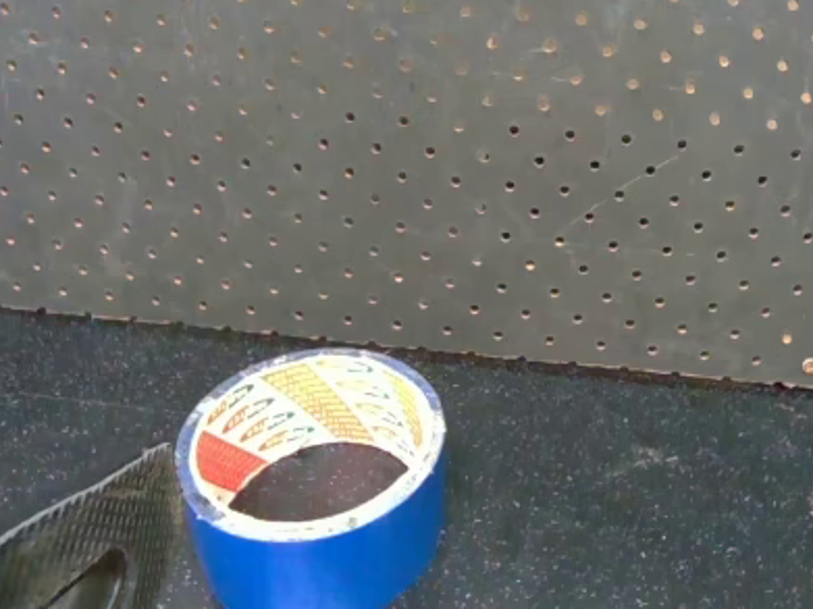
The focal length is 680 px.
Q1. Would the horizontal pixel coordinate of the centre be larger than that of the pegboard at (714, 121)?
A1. no

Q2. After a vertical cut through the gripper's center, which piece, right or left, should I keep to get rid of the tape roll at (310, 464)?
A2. right

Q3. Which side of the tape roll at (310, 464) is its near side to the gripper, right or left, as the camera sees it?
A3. right

